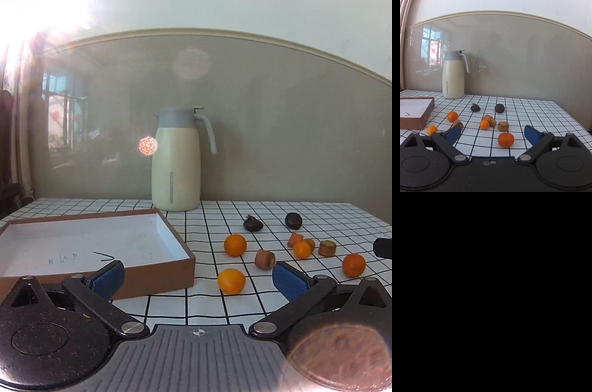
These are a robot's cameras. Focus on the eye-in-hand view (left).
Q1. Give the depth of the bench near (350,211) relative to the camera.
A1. 24.8 inches

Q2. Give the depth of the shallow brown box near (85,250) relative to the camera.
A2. 14.1 inches

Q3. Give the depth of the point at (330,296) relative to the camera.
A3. 3.0 inches

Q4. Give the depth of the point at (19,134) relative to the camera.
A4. 23.7 inches

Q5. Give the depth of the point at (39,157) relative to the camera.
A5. 26.6 inches

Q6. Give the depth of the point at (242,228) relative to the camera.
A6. 19.6 inches

